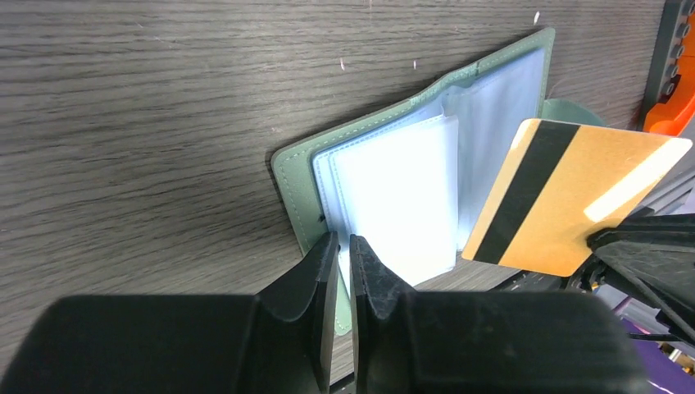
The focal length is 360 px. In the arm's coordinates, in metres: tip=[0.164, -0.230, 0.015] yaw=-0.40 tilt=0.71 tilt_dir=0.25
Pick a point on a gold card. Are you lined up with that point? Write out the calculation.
Gold card: pixel (580, 171)
Where the gripper would land, going straight down: (332, 235)
Offset right in the image ≈ 0.071 m
Offset up in the image ≈ 0.034 m
Image right, in the arm's axes = (cos(yaw), sin(yaw)) = (cos(-0.40), sin(-0.40)) = (0.921, -0.389)
Image up, in the arm's axes = (-sin(yaw), cos(yaw)) = (0.389, 0.921)
Move = offset right * image right + offset up * image up = 0.071 * (0.921, -0.389) + 0.034 * (0.389, 0.921) = (0.079, 0.004) m
Goal = tip + move = (0.164, -0.230) + (0.079, 0.004) = (0.243, -0.226) m
Distance to move = sqrt(0.079^2 + 0.004^2) = 0.079 m
Lined up (within 0.02 m)? 0.079 >= 0.02, so no
